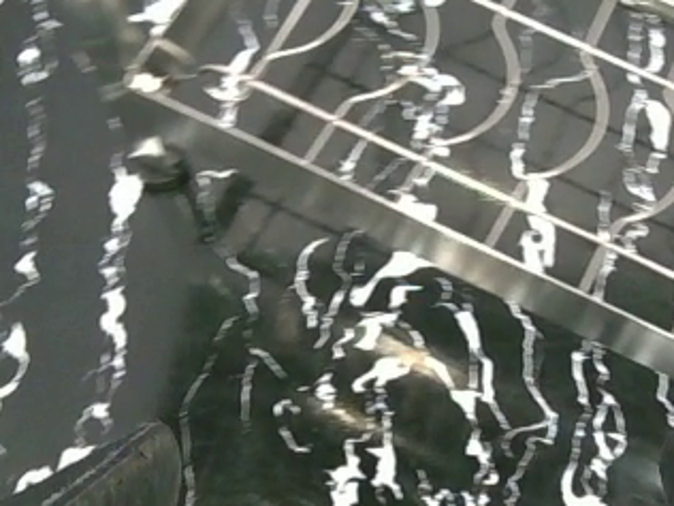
Pick the nearer of the surface at (542, 24) and the surface at (84, 334).
Answer:
the surface at (84, 334)
Kindly provide the distance between the surface at (84, 334) and the surface at (312, 432).
Answer:
around 10.2 centimeters
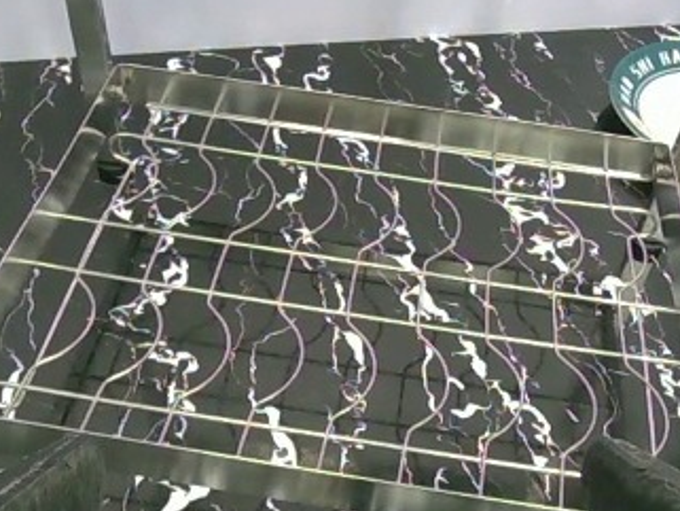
Pick the nearer of the surface at (494, 1) and the surface at (325, 96).
Answer:
the surface at (325, 96)
Kindly provide the distance between the surface at (140, 213) and the surface at (176, 501).
Answer:
around 22.5 centimeters
